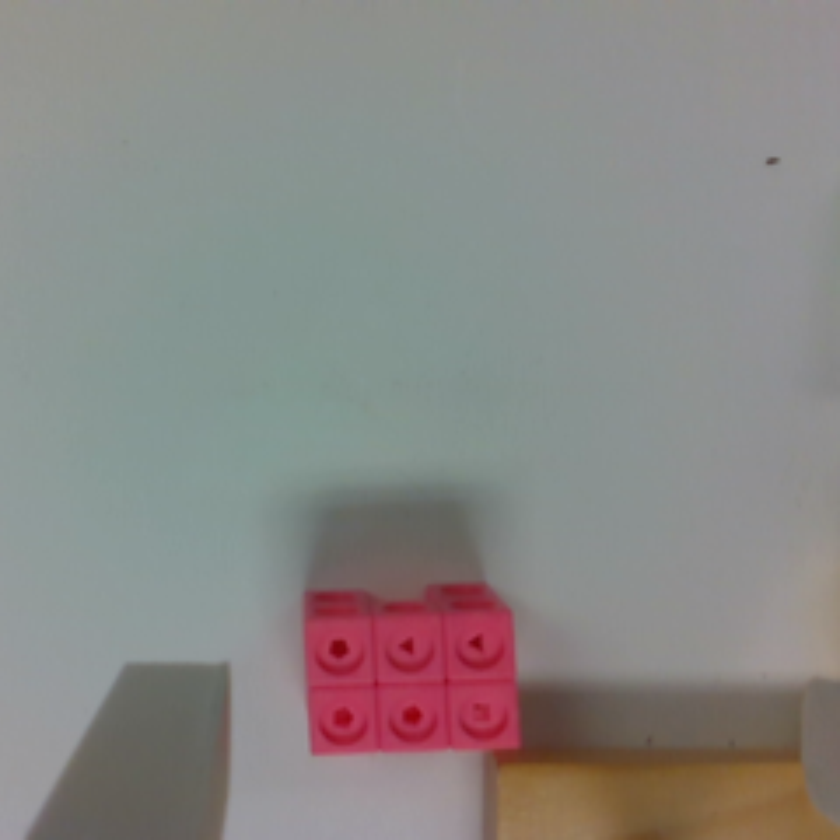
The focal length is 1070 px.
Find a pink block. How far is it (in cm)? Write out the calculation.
Location: (337, 617)
Endpoints: (306, 638), (372, 638)
Size in the image = 372 − 306 = 66 px
Real size ≈ 1.9 cm
Depth = focal length × real size / size in the image = 1070 × 1.9 / 66 = 30.8 cm
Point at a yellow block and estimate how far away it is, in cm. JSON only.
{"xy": [649, 796], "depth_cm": 32.2}
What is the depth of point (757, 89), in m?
0.33
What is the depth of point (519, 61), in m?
0.33
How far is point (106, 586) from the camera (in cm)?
33.8
